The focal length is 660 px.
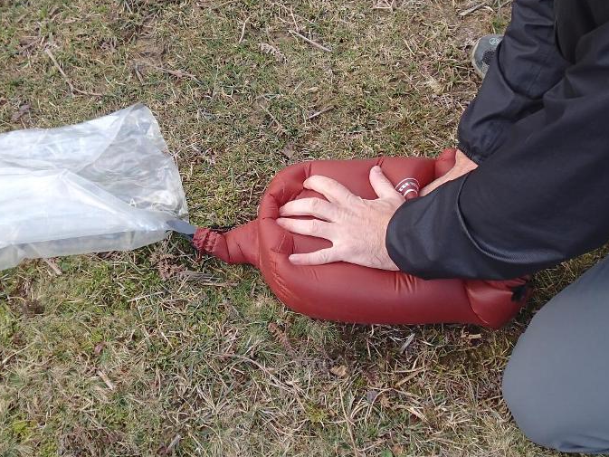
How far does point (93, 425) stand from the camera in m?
1.69

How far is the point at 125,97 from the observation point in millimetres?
2008

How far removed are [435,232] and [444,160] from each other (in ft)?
1.41

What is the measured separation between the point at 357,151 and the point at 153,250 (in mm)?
706

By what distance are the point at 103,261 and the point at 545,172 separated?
1162 millimetres

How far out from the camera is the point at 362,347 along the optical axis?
1.86 metres

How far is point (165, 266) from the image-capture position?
6.04ft

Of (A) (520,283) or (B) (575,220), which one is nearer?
(B) (575,220)

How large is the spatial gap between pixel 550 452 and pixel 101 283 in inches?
50.4

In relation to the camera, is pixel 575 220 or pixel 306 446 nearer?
pixel 575 220

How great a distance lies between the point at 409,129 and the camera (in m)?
2.13

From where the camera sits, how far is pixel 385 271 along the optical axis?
5.39 ft

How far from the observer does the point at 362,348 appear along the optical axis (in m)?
1.86

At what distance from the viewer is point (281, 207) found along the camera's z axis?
1.73 meters

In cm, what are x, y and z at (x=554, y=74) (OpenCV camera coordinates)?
(58, -36, 157)

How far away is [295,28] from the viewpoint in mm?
2188

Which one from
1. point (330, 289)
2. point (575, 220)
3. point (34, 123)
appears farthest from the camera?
point (34, 123)

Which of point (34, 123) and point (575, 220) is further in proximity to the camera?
point (34, 123)

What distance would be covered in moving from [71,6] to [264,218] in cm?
105

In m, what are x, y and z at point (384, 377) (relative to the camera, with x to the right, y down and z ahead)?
(0.21, 0.41, 1.85)

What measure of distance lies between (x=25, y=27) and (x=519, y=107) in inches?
59.9

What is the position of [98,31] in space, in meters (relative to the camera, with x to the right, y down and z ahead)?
(-0.67, -0.64, 2.06)

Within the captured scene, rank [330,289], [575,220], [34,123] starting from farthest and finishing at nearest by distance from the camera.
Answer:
[34,123], [330,289], [575,220]
